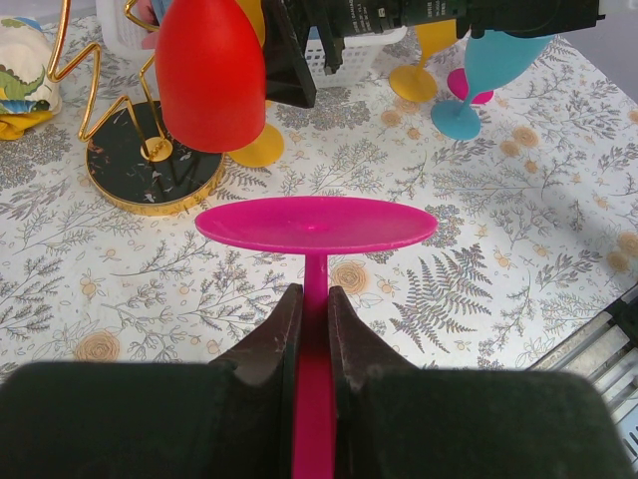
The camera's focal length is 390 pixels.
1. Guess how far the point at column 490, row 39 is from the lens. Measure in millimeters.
Approximately 418 mm.
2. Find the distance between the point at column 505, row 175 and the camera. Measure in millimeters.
Approximately 530 mm.
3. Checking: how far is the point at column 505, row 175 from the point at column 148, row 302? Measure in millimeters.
Approximately 476 mm.
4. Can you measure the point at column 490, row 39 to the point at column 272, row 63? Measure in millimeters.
Approximately 256 mm.
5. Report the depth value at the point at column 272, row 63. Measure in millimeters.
Approximately 320 mm.
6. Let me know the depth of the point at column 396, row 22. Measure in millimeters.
Approximately 302 mm.
